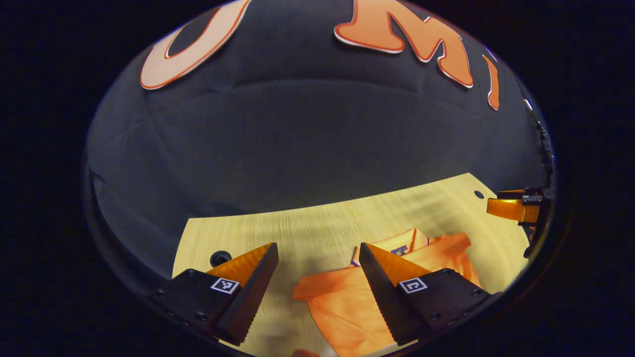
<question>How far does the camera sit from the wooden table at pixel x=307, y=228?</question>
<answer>35.5 cm</answer>
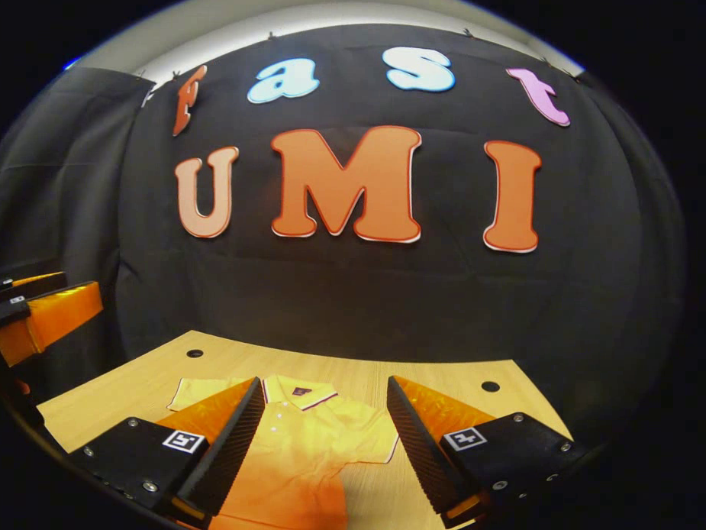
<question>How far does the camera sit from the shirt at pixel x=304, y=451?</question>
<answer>27.4 cm</answer>
